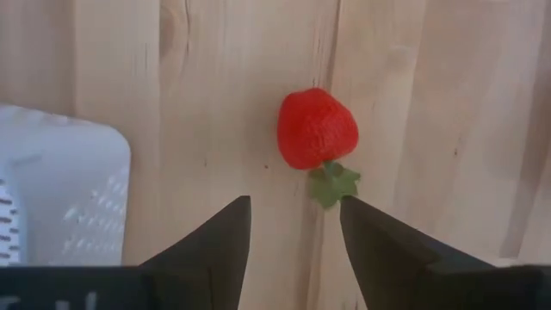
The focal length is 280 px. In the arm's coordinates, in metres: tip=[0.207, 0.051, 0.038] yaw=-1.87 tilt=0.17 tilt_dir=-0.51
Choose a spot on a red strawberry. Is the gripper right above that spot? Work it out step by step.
Red strawberry: pixel (317, 129)
Going straight down, the gripper lands at: (289, 171)
Offset right in the image ~ 0.009 m
Offset up in the image ~ 0.027 m
Image right, in the arm's axes = (cos(yaw), sin(yaw)) = (cos(-1.87), sin(-1.87)) = (-0.295, -0.956)
Image up, in the arm's axes = (-sin(yaw), cos(yaw)) = (0.956, -0.295)
Move = offset right * image right + offset up * image up = 0.009 * (-0.295, -0.956) + 0.027 * (0.956, -0.295) = (0.023, -0.017) m
Target = tip + move = (0.207, 0.051) + (0.023, -0.017) = (0.230, 0.034) m
Length of the move = sqrt(0.023**2 + (-0.017)**2) = 0.029 m
Lined up (within 0.02 m)? 0.029 >= 0.02, so no
